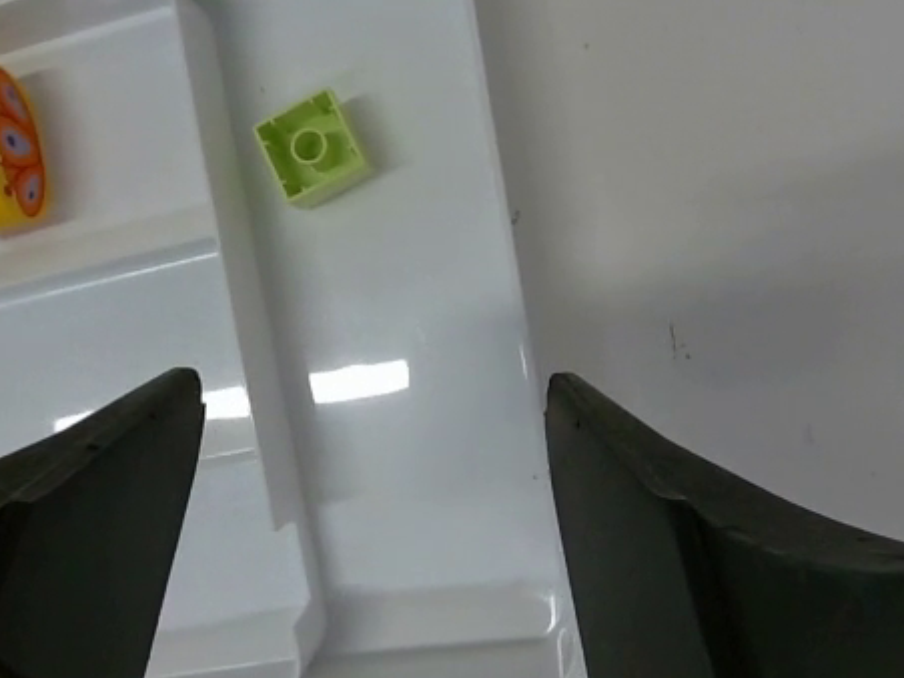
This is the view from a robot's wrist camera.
which way to nudge the arm for the pale green brick seen at (x=309, y=147), left or right
a. left
b. right

a

Could you estimate how far the pale green brick seen at (x=309, y=147) is from the camera?
a. 61.7 centimeters
b. 282.3 centimeters
c. 28.8 centimeters
d. 131.9 centimeters

c

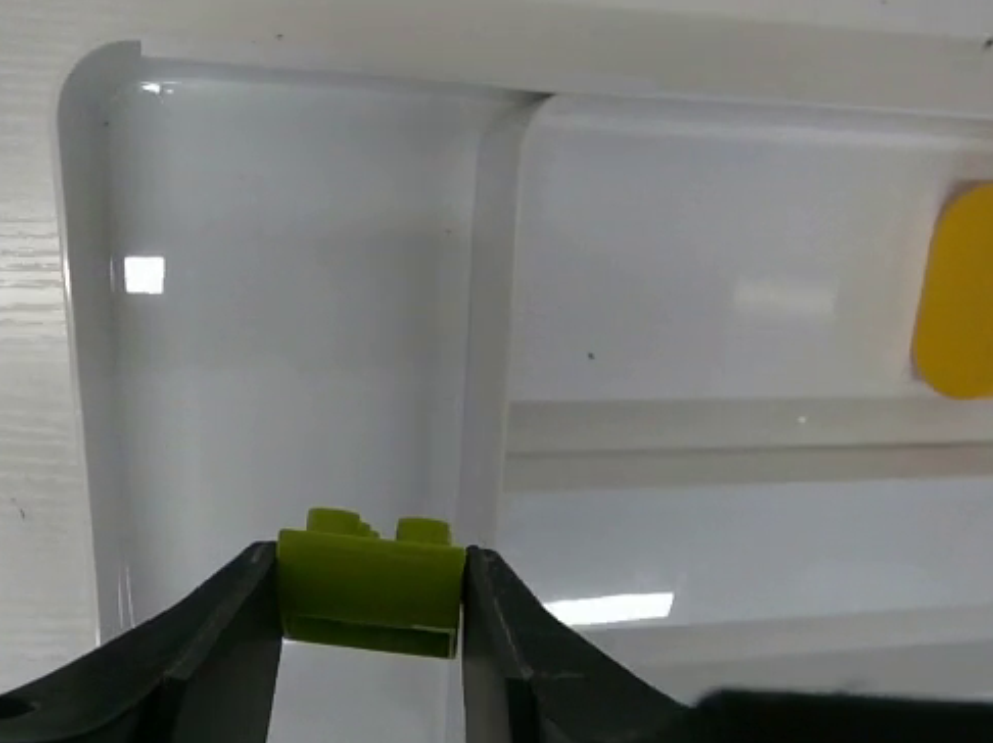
Could you estimate how far the brick seen at (x=372, y=584) is from the camera?
a. 58.9 centimeters
b. 13.9 centimeters
c. 28.6 centimeters
d. 6.7 centimeters

b

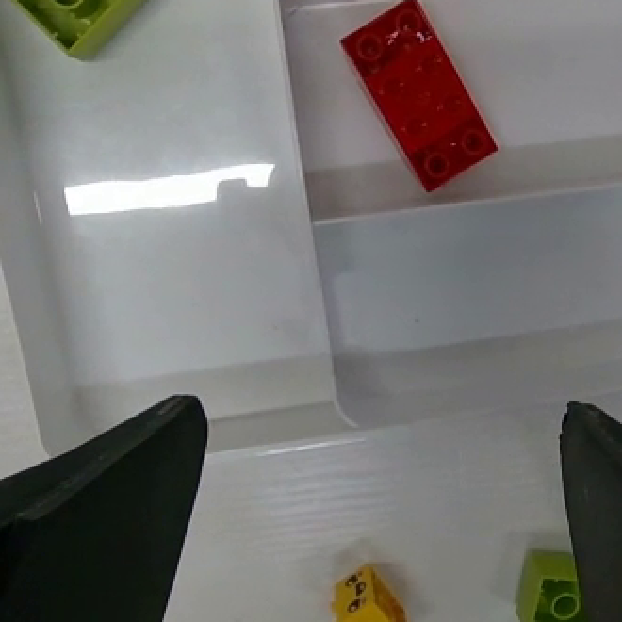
Could you estimate how far the flat red studded brick seen at (x=421, y=91) is from the camera?
a. 3.0 centimeters
b. 6.3 centimeters
c. 13.1 centimeters
d. 27.0 centimeters

d

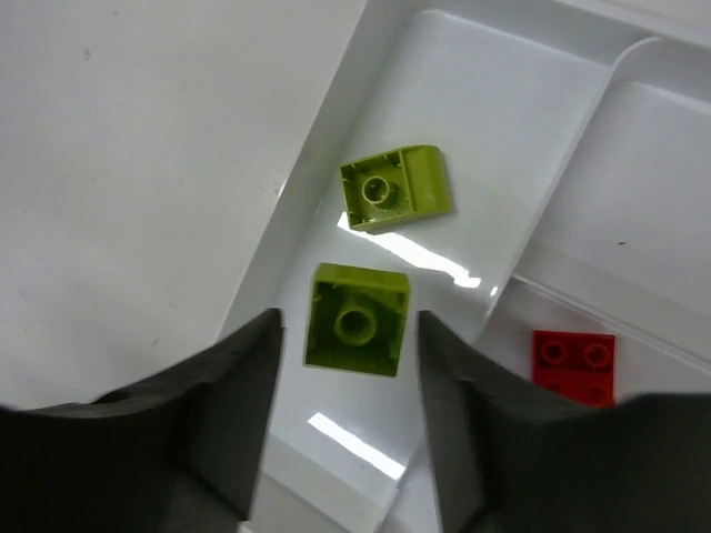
Could you estimate how far the green brick seen at (x=359, y=324) is from the camera?
a. 14.1 centimeters
b. 8.2 centimeters

a

